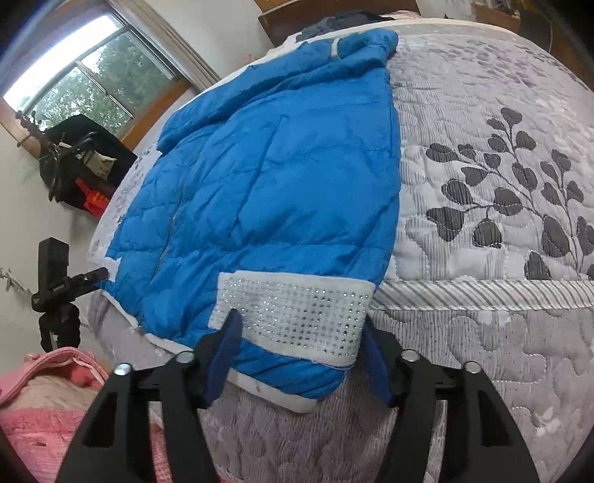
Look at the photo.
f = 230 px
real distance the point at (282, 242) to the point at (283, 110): 14.9 centimetres
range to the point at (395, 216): 11.7 centimetres
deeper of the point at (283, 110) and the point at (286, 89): The point at (286, 89)
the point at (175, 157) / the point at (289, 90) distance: 20.0 centimetres
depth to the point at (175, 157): 29.8 centimetres
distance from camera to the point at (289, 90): 22.7 centimetres
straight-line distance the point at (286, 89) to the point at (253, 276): 24.2 centimetres
